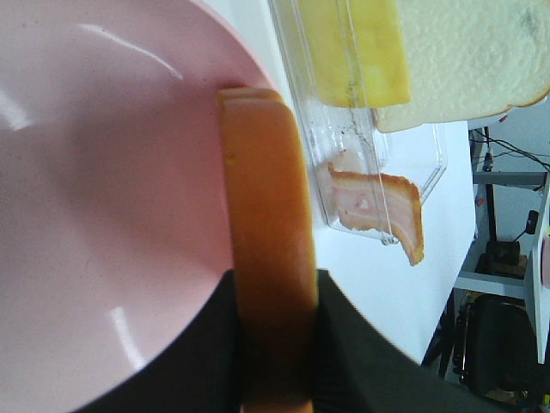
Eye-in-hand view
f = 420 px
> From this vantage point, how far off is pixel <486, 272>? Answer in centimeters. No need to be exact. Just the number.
319
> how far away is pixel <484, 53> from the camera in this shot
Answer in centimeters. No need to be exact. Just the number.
30
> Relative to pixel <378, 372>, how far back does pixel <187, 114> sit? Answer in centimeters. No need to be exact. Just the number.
13
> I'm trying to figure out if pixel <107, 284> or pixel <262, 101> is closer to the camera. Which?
pixel <262, 101>
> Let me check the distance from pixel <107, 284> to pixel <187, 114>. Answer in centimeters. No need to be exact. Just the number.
8
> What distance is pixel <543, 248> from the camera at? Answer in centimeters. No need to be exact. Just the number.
147
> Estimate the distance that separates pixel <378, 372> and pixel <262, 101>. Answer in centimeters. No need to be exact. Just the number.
6
